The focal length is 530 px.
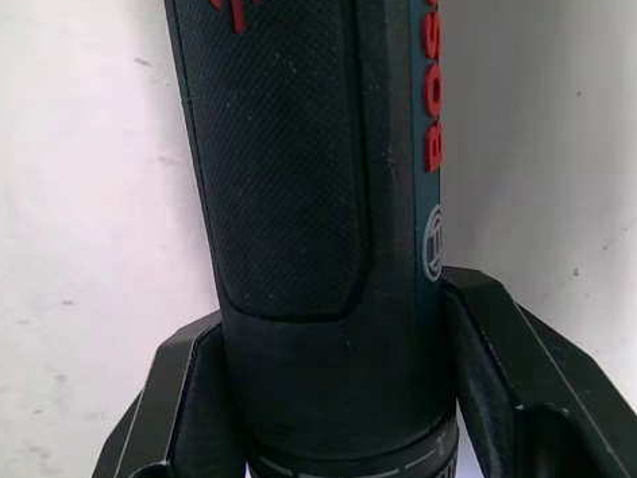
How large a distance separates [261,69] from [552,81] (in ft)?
0.17

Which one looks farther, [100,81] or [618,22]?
[100,81]

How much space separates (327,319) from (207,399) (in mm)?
21

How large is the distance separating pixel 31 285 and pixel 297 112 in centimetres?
11.4

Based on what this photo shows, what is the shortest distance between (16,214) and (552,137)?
0.422 ft

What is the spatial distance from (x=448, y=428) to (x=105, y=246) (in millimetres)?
90

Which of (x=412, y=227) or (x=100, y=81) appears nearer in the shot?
(x=412, y=227)

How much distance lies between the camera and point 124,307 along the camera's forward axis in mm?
131

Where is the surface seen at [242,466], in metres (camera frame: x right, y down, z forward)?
(-0.012, 0.037, 0.084)

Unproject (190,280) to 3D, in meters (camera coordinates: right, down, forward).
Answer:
(-0.029, 0.009, 0.120)

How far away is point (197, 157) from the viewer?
0.07 metres

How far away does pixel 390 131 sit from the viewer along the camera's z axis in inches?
2.55

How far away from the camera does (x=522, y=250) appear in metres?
0.10

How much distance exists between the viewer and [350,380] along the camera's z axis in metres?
0.07

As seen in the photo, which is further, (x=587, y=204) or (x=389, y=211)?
(x=587, y=204)

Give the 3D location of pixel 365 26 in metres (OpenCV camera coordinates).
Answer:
(0.005, -0.024, 0.061)

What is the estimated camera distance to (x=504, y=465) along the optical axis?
0.07 metres

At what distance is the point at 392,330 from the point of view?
0.07m

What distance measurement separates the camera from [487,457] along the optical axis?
0.07 m

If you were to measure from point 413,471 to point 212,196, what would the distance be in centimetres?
5.1

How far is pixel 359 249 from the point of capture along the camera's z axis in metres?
0.07
